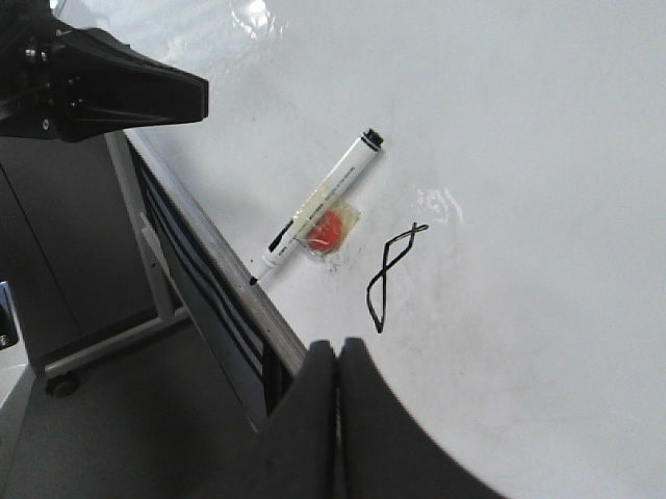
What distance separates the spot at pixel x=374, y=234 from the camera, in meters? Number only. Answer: 0.335
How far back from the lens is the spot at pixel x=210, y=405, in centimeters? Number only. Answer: 128.2
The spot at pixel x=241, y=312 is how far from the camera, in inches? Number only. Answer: 16.2
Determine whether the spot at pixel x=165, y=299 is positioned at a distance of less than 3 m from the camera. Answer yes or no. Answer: Yes.
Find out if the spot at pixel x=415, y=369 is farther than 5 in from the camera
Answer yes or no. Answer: Yes.
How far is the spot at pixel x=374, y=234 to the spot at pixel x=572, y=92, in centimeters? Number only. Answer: 14.0
